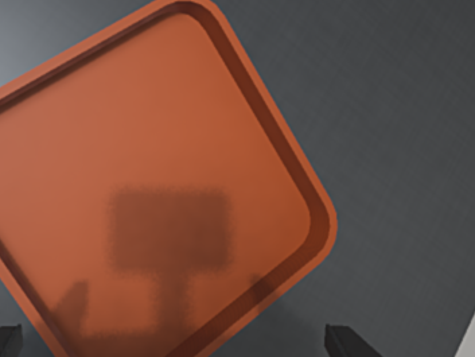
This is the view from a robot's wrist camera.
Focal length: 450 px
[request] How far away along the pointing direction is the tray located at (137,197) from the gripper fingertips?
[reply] 12.7 centimeters
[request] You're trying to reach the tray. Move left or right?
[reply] left
